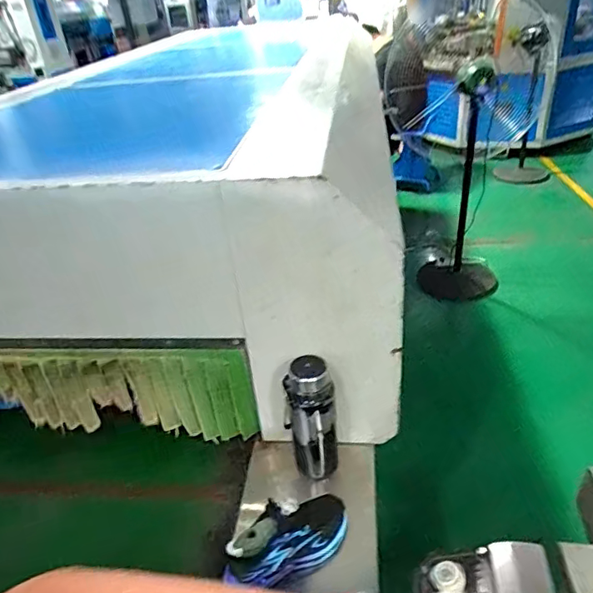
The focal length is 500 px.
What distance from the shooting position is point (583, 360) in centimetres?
204.2

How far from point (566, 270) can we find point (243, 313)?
1.940m

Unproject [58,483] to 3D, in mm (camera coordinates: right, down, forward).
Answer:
(-483, 379, 1018)

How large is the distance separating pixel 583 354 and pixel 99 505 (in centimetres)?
189.9

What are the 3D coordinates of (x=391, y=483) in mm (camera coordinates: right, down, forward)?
(473, 935, 2510)

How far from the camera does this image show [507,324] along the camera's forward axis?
7.853 ft

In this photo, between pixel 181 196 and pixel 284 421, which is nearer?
pixel 181 196

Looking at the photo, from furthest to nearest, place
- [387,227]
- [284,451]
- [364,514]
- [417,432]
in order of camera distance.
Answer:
[417,432], [284,451], [364,514], [387,227]

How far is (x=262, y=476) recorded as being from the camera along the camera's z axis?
0.956 meters

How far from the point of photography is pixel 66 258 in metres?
0.892

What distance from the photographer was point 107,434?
1.053 m

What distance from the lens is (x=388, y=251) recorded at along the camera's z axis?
0.768m

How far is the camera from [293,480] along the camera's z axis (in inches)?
37.29

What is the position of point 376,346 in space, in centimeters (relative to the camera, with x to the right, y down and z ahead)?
(13.7, 8.7, 86.5)

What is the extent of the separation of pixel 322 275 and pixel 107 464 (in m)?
0.623

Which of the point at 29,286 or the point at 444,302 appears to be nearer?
the point at 29,286

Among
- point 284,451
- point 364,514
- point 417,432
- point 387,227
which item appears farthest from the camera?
point 417,432

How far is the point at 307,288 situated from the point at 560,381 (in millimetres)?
1698

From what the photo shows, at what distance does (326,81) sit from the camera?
127.7cm

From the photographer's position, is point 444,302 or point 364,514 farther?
point 444,302

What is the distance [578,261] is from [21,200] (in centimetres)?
224.5

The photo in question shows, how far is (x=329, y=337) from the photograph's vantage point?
2.862 ft

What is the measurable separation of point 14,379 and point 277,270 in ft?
1.978
